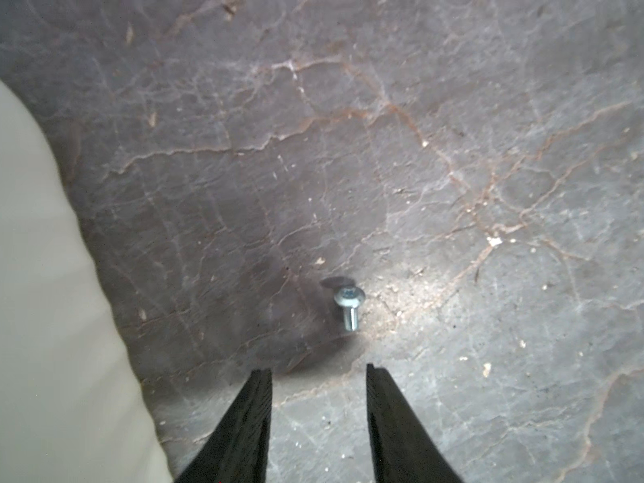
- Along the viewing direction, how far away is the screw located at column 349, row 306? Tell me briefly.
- It's roughly 10.9cm from the lens.
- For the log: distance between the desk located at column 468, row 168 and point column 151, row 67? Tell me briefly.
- It's about 11.6cm.
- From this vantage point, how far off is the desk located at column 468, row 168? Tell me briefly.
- I'd say 10.4cm.
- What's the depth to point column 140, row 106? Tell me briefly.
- Around 8.7cm.
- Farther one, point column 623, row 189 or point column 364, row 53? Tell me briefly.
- I'd go with point column 623, row 189.
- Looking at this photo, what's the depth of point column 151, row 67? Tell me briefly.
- Somewhere near 8.5cm.
